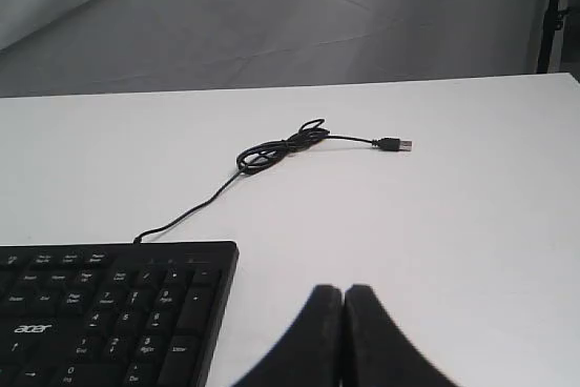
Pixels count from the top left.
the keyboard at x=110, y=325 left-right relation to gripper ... Left.
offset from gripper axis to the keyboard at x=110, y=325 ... Left: 12.7 cm and down: 9.4 cm.
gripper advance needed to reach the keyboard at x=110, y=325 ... 15.4 cm.
